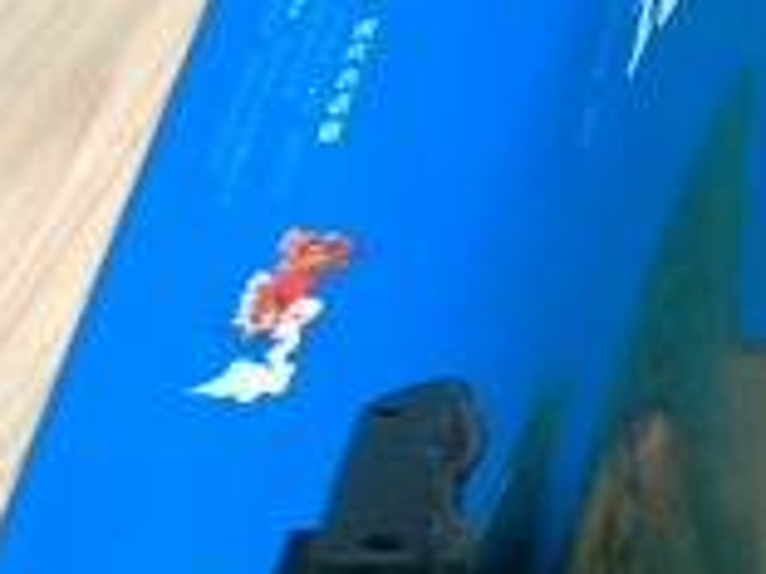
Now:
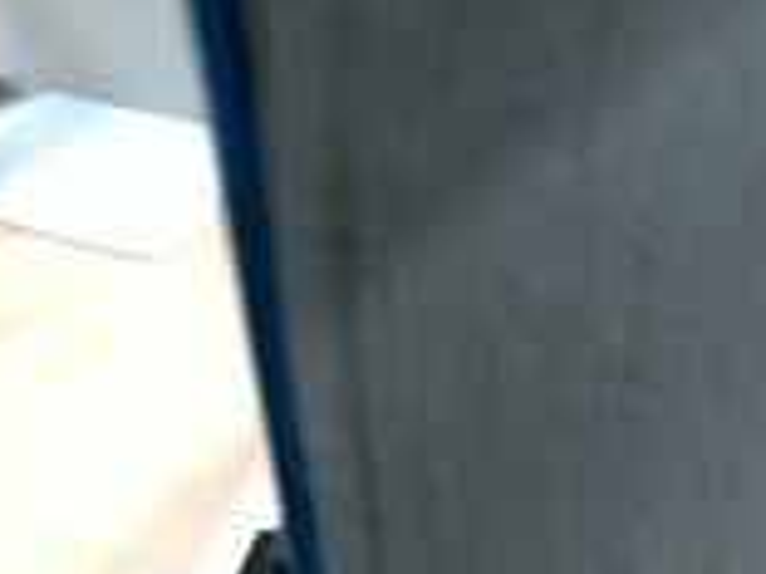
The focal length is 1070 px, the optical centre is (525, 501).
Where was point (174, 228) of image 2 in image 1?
out of view
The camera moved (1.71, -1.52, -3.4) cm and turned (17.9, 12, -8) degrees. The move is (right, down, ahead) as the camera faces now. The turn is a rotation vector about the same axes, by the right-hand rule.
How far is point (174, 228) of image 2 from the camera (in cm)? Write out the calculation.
In image 1: out of view, so can't triangulate
Estimated depth ≈ 36.4 cm
